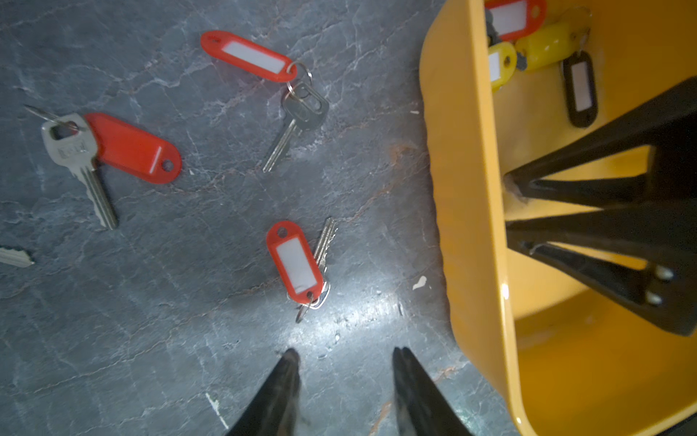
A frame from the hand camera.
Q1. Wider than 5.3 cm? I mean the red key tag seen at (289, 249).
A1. No

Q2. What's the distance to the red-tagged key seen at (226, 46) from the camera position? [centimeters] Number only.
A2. 12.5

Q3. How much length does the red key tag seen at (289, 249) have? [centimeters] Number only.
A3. 4.9

